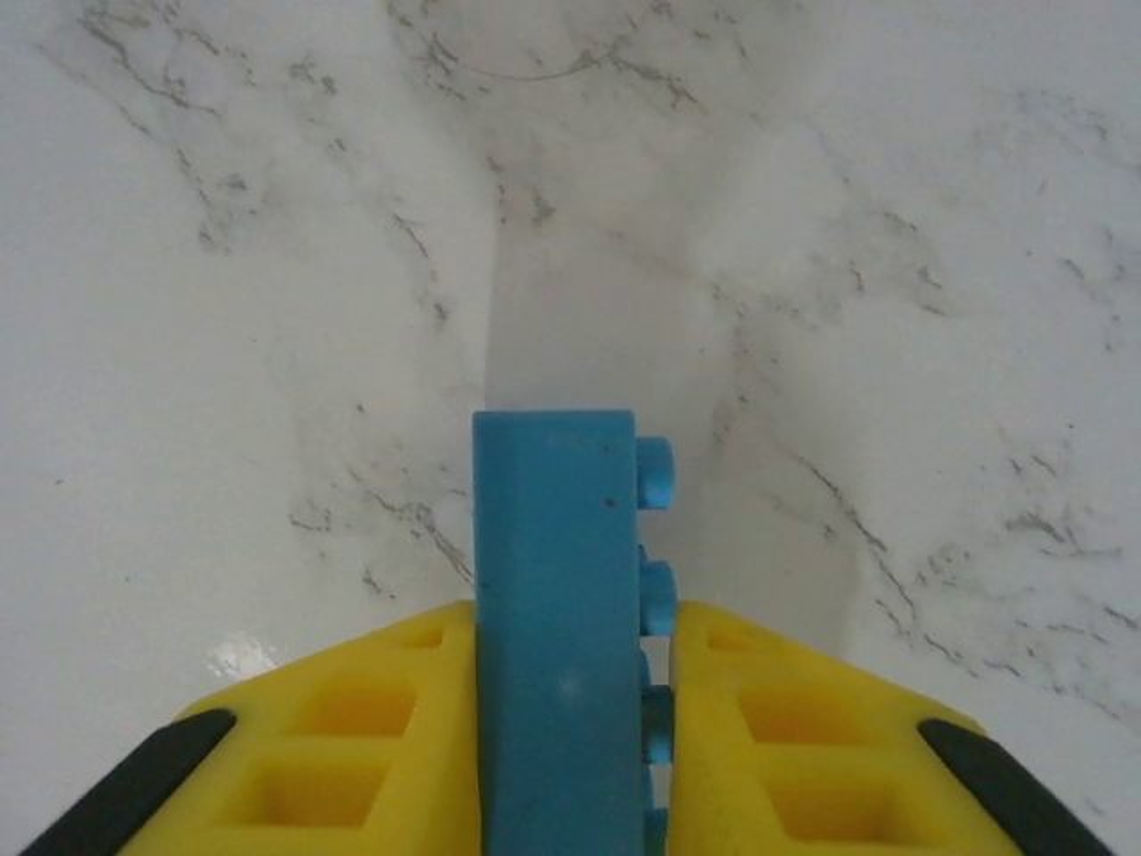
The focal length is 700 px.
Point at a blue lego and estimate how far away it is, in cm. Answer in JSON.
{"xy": [567, 587], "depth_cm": 8.1}
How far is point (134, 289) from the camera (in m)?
0.113
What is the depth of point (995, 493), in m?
0.114
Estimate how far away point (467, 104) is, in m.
0.114
